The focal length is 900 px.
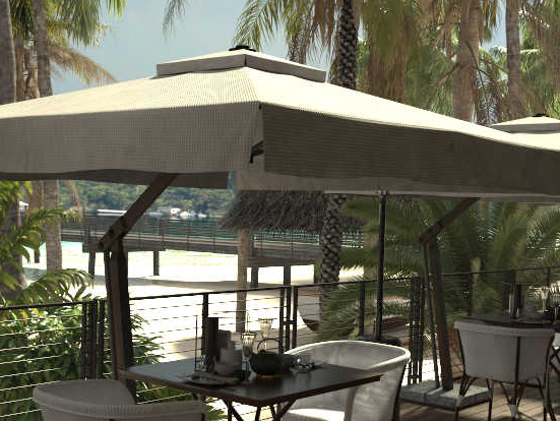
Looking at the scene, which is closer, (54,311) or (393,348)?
(393,348)

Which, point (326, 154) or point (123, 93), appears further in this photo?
point (123, 93)

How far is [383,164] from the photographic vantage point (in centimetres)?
322

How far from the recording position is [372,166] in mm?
3168

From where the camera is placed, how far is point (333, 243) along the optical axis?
14137 mm

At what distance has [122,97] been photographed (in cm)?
361

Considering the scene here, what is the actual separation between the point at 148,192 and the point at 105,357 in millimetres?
6615

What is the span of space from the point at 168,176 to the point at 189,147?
1.81 meters

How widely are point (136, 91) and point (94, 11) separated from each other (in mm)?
21891

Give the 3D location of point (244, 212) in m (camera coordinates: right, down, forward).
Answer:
(-0.98, 0.04, 24.71)

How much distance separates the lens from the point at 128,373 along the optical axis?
429 centimetres

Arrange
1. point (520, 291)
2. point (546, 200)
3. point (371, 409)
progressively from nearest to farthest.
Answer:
1. point (371, 409)
2. point (520, 291)
3. point (546, 200)

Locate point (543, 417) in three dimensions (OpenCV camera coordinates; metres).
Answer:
(2.02, 1.59, 6.89)

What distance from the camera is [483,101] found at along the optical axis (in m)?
16.2

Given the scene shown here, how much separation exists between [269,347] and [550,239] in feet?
35.4

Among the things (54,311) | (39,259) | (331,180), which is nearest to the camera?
(331,180)

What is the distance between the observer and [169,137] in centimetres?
297

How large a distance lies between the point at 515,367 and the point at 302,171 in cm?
379

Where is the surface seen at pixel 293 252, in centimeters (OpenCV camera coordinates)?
(55, 177, 3780)

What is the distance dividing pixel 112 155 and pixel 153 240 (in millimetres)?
40717

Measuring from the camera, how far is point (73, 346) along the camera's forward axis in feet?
34.4

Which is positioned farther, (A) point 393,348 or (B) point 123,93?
(A) point 393,348

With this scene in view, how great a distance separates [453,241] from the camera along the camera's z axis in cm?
1372
